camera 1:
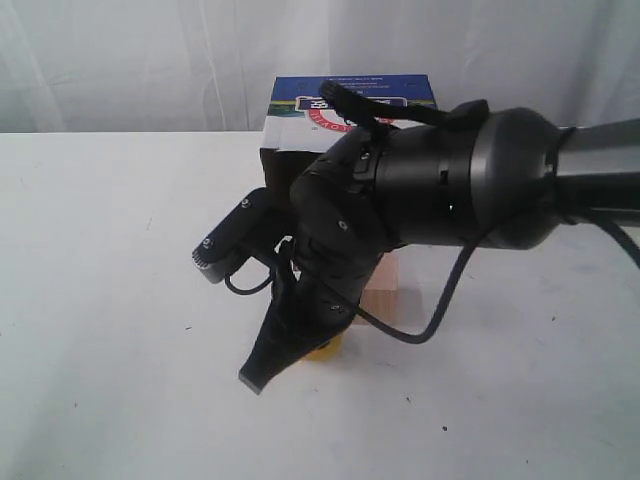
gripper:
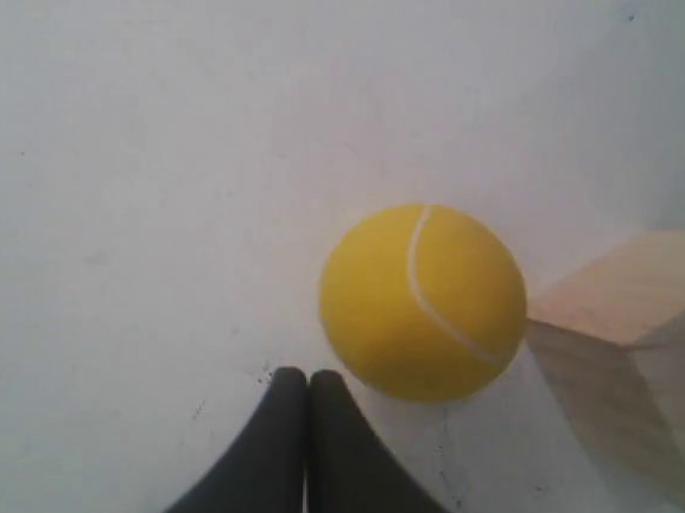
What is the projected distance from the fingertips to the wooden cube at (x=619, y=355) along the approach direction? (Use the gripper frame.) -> 0.030 meters
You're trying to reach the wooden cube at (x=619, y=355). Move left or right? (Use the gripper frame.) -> Right
